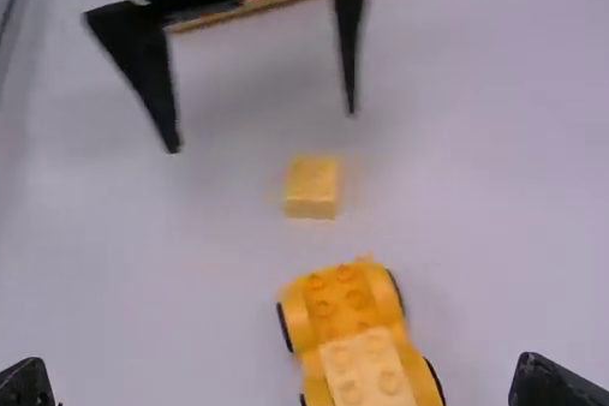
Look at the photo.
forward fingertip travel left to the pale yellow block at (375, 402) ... 7 centimeters
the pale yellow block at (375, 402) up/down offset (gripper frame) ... 8 centimeters down
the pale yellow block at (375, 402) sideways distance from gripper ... 4 centimeters to the right
